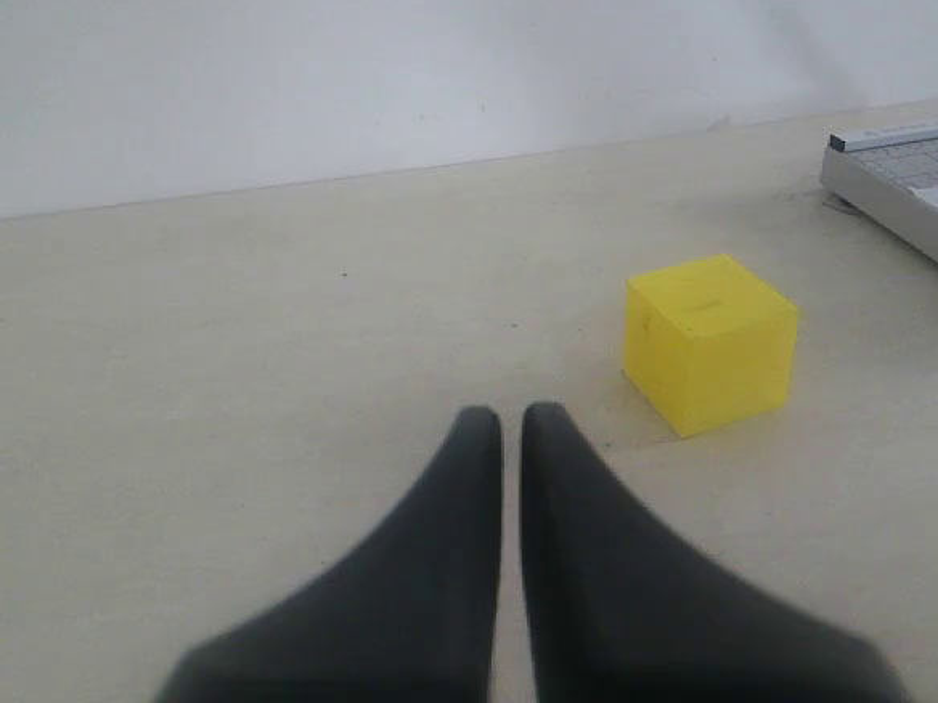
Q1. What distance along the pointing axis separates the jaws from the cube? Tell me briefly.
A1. Around 0.224 m to go.

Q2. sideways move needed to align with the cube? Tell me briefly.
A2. I'd say 0.100 m right.

